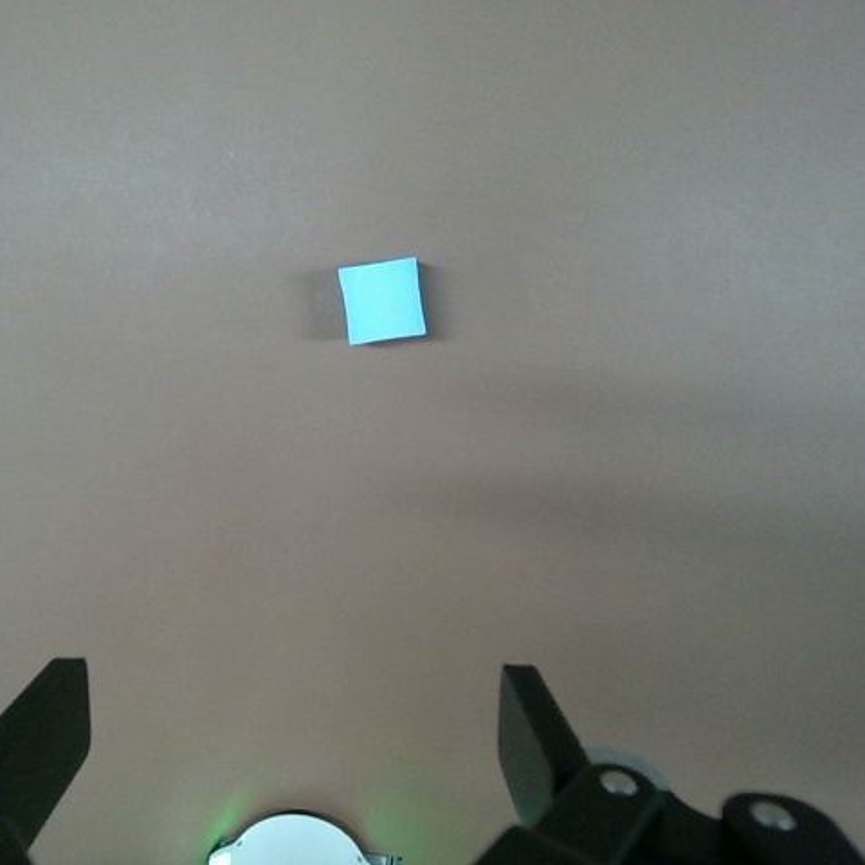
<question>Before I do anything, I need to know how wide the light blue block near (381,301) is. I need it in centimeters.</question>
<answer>6 cm wide.</answer>
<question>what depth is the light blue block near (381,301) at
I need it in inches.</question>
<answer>That's 22 in.</answer>
